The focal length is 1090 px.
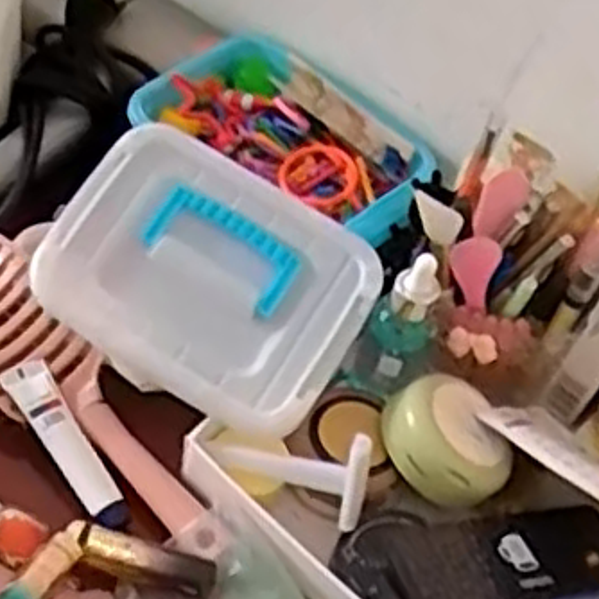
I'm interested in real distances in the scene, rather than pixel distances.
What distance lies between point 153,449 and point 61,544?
0.081m

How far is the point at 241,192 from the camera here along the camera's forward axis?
1.963 ft

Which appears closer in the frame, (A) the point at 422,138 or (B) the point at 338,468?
(B) the point at 338,468

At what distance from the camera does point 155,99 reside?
66.6cm

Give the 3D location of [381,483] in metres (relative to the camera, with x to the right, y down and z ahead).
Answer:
(0.043, 0.097, 0.582)

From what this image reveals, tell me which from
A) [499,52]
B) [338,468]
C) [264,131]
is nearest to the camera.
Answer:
[338,468]

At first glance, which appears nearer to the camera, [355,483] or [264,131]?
[355,483]

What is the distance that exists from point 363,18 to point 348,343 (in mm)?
205

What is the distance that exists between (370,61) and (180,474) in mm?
280

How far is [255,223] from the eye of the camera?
0.598m

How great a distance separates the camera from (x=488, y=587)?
53.7 centimetres

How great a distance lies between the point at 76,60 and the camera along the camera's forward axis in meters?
0.716

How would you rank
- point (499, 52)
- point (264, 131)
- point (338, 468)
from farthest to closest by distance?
point (264, 131)
point (499, 52)
point (338, 468)

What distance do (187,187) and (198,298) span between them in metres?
0.062

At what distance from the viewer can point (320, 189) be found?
2.163 ft

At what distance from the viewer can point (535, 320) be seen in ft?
2.011

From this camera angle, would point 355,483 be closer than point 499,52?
Yes

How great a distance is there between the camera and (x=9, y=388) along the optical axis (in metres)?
0.585

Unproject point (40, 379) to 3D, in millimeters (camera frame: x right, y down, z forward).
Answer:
(-144, 44, 593)

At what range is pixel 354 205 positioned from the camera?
65.0 cm

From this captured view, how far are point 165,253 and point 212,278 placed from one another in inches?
1.16

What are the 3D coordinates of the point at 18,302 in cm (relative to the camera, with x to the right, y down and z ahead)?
(-16.1, 0.2, 61.3)

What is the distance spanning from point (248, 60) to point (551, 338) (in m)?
0.268
